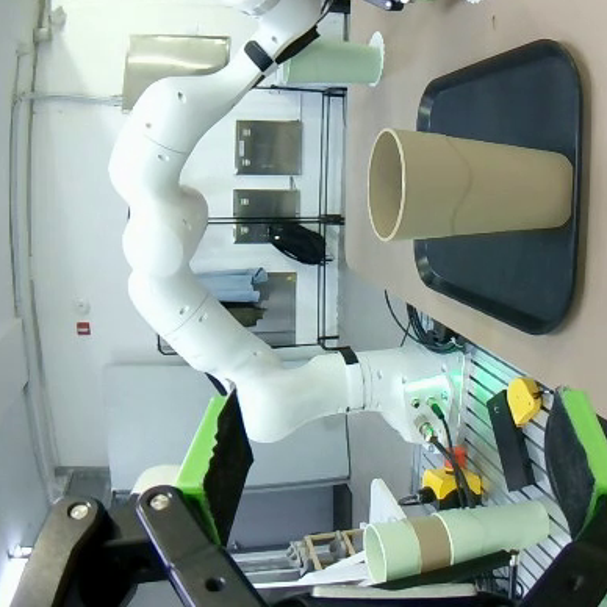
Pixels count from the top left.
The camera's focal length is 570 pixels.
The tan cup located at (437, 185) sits 39.8 centimeters from the camera.
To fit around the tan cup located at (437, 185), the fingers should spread 7.0 centimeters.
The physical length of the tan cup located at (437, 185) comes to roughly 16.7 centimeters.
